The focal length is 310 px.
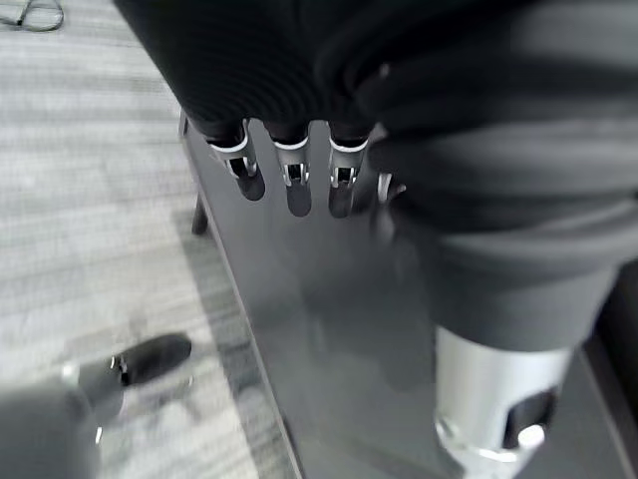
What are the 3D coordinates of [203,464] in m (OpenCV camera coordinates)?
(-0.207, 0.352, 0.537)

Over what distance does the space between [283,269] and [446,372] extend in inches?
9.81

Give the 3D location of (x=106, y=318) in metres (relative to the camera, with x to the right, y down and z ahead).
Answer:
(-0.372, 0.103, 0.534)

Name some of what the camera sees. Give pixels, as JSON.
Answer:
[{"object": "dark cabinet door", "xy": [329, 329]}]

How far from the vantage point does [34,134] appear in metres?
0.577

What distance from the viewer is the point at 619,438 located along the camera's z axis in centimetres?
11.9

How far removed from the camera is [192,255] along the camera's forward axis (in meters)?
0.629

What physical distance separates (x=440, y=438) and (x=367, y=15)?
110 millimetres

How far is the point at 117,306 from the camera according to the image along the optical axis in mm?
546

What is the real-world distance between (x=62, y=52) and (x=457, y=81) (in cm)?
90.7

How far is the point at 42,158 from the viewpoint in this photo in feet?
1.874

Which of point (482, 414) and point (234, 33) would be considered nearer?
point (234, 33)

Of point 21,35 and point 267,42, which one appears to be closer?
point 267,42

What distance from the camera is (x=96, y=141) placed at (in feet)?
2.032

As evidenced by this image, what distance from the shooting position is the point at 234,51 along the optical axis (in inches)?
2.33

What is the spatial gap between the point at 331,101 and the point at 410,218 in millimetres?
33

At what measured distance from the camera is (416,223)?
6.8cm

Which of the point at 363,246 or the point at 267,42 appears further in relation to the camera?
the point at 363,246
